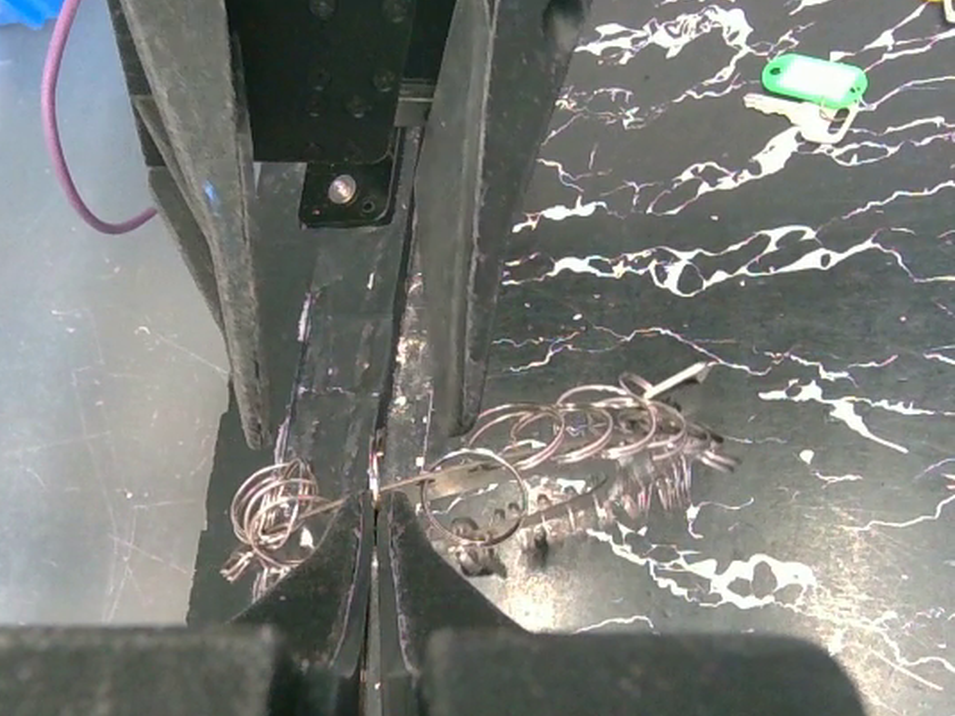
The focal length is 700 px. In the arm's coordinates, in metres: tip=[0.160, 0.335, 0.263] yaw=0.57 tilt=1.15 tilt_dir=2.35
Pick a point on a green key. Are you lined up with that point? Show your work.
Green key: pixel (825, 83)
Where the gripper would land if lowered vertically: (577, 555)
Offset right in the picture ≈ 0.141 m
Offset up in the picture ≈ 0.233 m
Picture right, in the arm's axes = (cos(yaw), sin(yaw)) = (cos(0.57), sin(0.57)) = (0.842, 0.540)
Picture up, in the arm's axes = (-sin(yaw), cos(yaw)) = (-0.540, 0.842)
Move = offset right × picture right + offset up × picture up = 0.141 × (0.842, 0.540) + 0.233 × (-0.540, 0.842) = (-0.007, 0.272) m
New position = tip + move = (0.160, 0.335) + (-0.007, 0.272) = (0.153, 0.607) m
Length of the move = √((-0.007)² + 0.272²) = 0.272 m
Lined up (within 0.02 m)? 0.272 ≥ 0.02, so no
